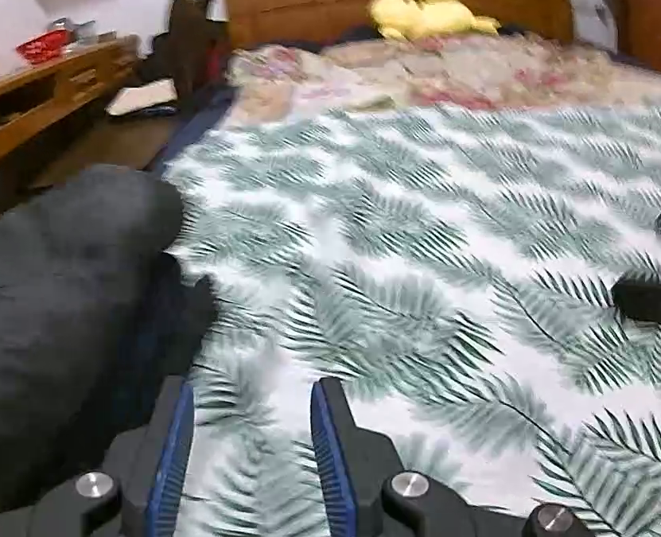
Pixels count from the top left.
Measured from the camera, the spot at (427, 340) sits behind the spot at (641, 293) by 27 cm.
The spot at (371, 339) has a depth from the camera of 41 cm.
Ranking the spot at (407, 329) and the spot at (344, 137) by depth, the farther comes out as the spot at (344, 137).
